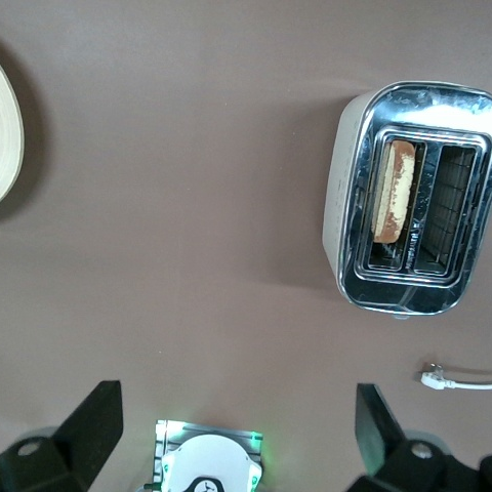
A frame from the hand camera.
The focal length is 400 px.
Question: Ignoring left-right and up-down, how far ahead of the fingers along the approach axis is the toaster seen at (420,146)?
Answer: about 26 cm

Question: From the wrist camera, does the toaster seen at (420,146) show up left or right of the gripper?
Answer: right

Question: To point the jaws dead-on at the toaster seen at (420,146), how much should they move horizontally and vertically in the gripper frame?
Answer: right by 17 cm, up by 14 cm

